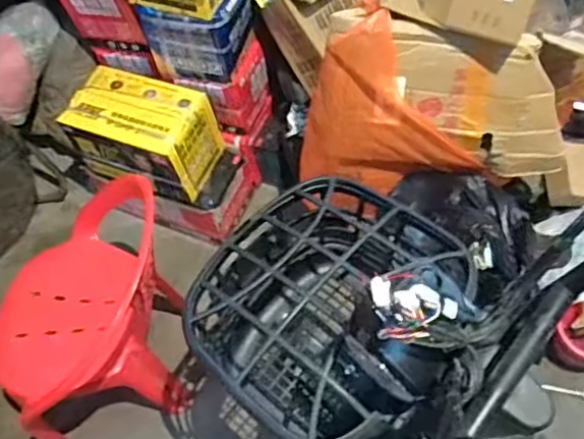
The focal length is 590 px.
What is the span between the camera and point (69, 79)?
170.5cm

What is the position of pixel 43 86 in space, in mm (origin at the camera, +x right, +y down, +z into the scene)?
(-694, -373, 1681)

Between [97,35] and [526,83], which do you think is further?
[97,35]

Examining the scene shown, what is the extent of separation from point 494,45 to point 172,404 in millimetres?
1044

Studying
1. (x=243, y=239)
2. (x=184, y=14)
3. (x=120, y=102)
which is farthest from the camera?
(x=120, y=102)

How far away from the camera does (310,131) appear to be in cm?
122.9

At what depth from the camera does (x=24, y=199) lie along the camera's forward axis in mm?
1783

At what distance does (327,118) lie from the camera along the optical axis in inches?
45.96

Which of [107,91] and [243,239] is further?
[107,91]

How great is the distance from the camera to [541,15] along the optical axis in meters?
1.24

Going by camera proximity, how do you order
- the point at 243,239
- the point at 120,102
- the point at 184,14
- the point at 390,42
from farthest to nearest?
1. the point at 120,102
2. the point at 184,14
3. the point at 390,42
4. the point at 243,239

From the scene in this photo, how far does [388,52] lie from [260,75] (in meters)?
0.60

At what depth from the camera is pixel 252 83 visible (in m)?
1.55

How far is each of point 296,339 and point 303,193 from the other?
0.25 meters

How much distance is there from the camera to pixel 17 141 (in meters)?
1.71

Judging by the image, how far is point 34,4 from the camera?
1599 millimetres

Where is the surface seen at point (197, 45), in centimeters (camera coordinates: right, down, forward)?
(-21.6, -40.0, 136.5)

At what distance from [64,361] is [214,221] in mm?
508

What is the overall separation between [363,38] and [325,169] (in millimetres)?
338

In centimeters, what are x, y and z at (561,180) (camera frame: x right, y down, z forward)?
(62.9, -9.0, 135.8)

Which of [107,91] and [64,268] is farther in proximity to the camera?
[107,91]

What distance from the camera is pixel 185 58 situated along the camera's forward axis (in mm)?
1422

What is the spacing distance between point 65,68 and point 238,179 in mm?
588
